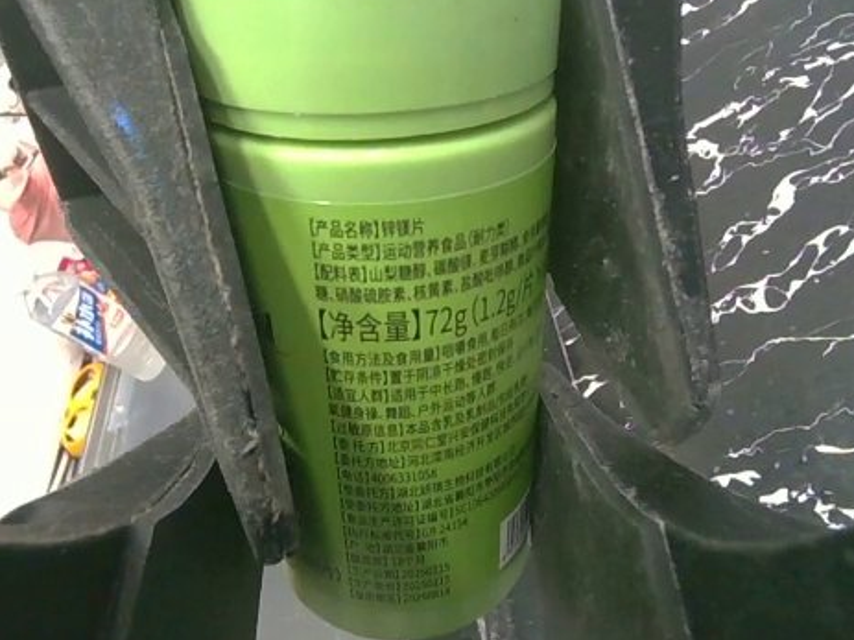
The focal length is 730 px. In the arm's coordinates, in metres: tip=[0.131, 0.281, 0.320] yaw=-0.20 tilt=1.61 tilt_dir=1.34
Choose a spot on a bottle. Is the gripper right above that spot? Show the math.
Bottle: at (377, 63)
Where the gripper would land: (405, 378)
Gap right in the image ≈ 0.047 m, after correcting for the viewing angle (in raw pixels, the point is left of the landing spot)
Gap up in the image ≈ -0.019 m, after correcting for the viewing angle (in raw pixels, the point is above the landing spot)
Image right, in the arm's axes = (cos(yaw), sin(yaw)) = (cos(-0.20), sin(-0.20)) = (0.980, -0.199)
Image up, in the arm's axes = (-sin(yaw), cos(yaw)) = (0.199, 0.980)
Move = gap right × image right + gap up × image up = 0.047 × (0.980, -0.199) + (-0.019) × (0.199, 0.980) = (0.042, -0.028) m
Goal = tip + move = (0.131, 0.281) + (0.042, -0.028) = (0.173, 0.253) m
Length of the move = √(0.042² + (-0.028)²) = 0.050 m
Lined up (within 0.02 m)? 0.050 ≥ 0.02, so no
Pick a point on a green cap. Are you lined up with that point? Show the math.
Green cap: at (404, 21)
Where the gripper would land: (405, 378)
Gap right in the image ≈ 0.050 m
Gap up in the image ≈ -0.017 m, after correcting for the viewing angle (in raw pixels, the point is above the landing spot)
Image right, in the arm's axes = (cos(yaw), sin(yaw)) = (cos(-0.20), sin(-0.20)) = (0.980, -0.199)
Image up, in the arm's axes = (-sin(yaw), cos(yaw)) = (0.199, 0.980)
Move = gap right × image right + gap up × image up = 0.050 × (0.980, -0.199) + (-0.017) × (0.199, 0.980) = (0.046, -0.027) m
Goal = tip + move = (0.131, 0.281) + (0.046, -0.027) = (0.177, 0.254) m
Length of the move = √(0.046² + (-0.027)²) = 0.053 m
Lined up (within 0.02 m)? 0.053 ≥ 0.02, so no
